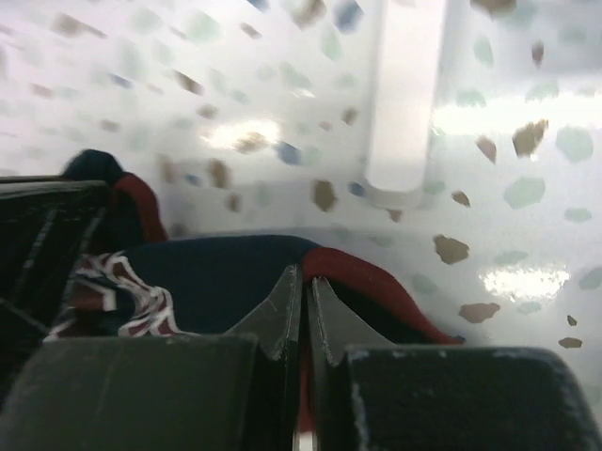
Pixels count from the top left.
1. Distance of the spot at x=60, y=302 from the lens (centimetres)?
17.2 cm
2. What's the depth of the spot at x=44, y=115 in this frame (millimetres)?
291 mm
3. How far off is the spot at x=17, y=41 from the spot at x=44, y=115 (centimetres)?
5.9 cm
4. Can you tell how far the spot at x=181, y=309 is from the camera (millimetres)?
187 mm
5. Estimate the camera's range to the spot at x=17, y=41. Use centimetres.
28.7 cm
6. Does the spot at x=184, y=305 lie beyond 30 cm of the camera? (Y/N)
N
